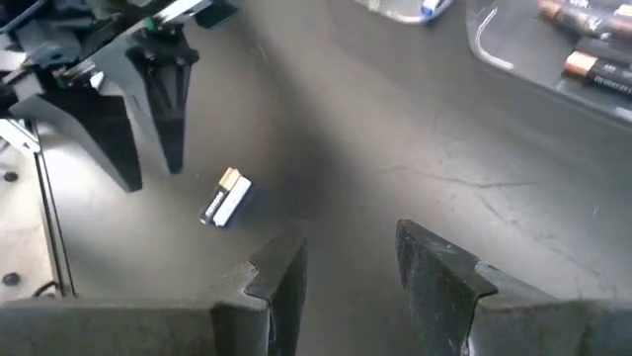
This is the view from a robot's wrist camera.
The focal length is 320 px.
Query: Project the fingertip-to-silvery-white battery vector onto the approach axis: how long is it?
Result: 144 mm.
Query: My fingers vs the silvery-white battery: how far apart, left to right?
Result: 80 mm left.
